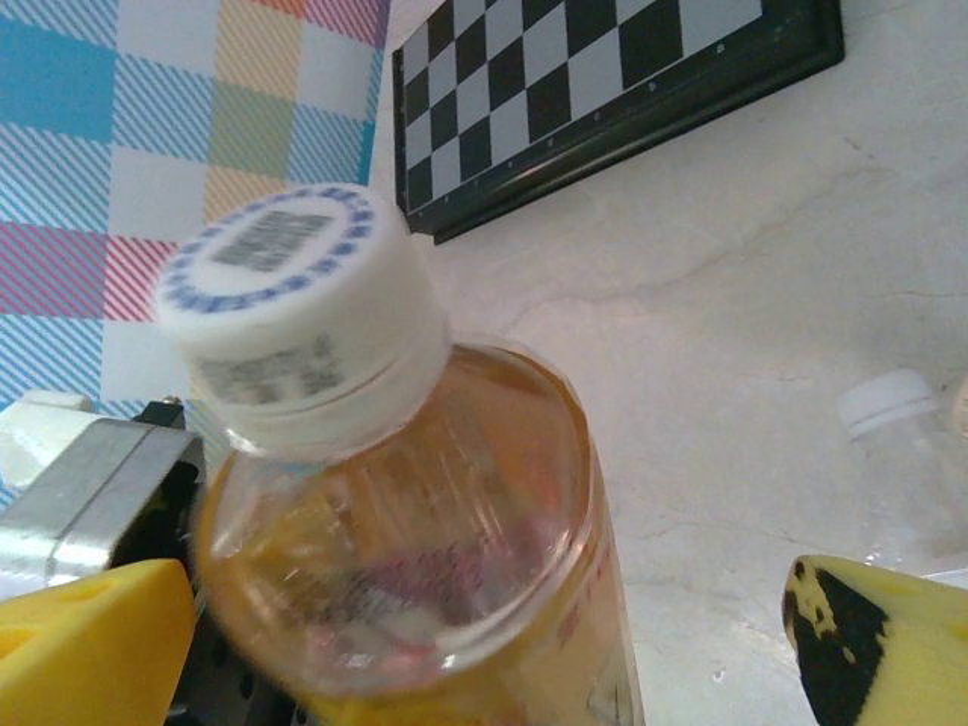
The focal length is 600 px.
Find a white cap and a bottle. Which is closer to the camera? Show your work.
White cap: pixel (896, 397), depth ≈ 22.2 cm
Bottle: pixel (915, 457), depth ≈ 25.4 cm
Depths: 22.2 < 25.4
Closer: white cap
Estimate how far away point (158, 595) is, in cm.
8.5
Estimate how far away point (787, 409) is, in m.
0.30
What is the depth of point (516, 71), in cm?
40.9
